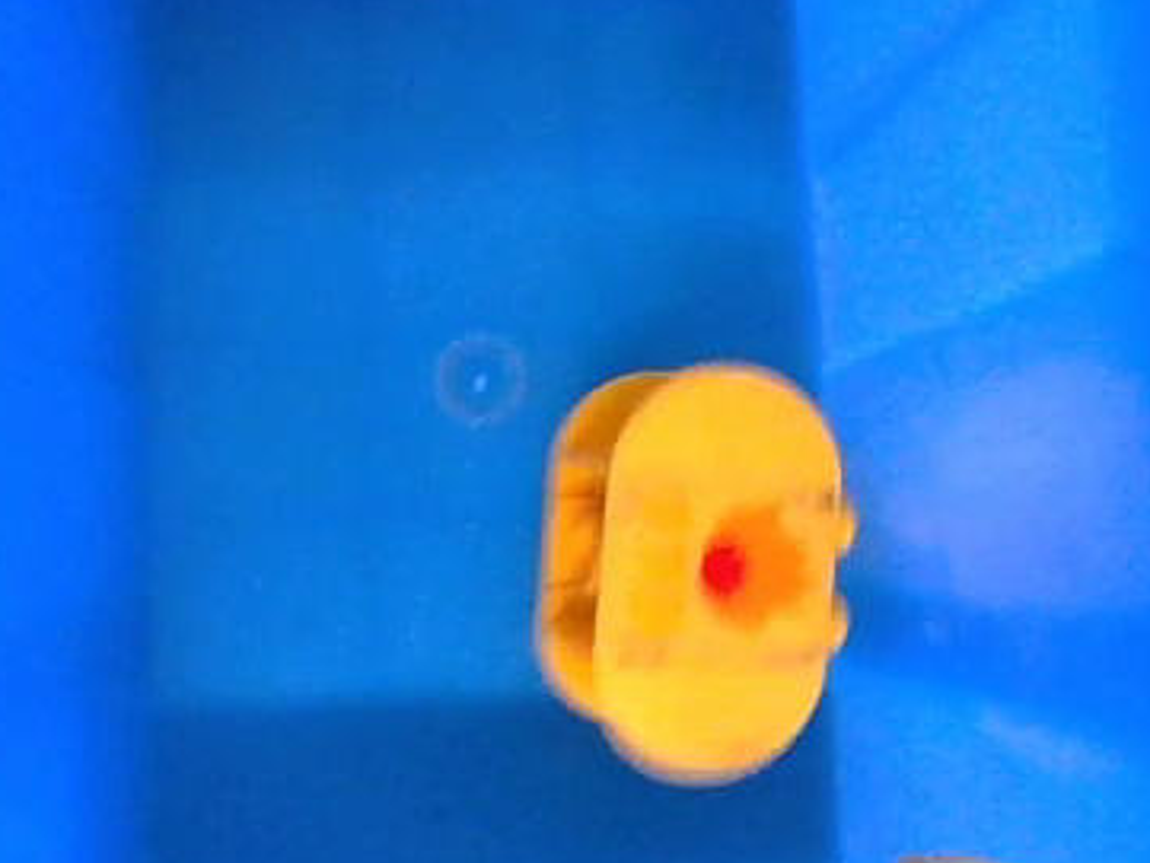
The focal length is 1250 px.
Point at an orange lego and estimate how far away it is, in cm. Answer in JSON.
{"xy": [696, 507], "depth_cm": 19.4}
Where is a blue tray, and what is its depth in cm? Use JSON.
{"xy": [30, 186], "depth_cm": 17.3}
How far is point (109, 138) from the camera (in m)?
0.215
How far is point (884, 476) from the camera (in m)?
0.201
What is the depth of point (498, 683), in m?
0.229
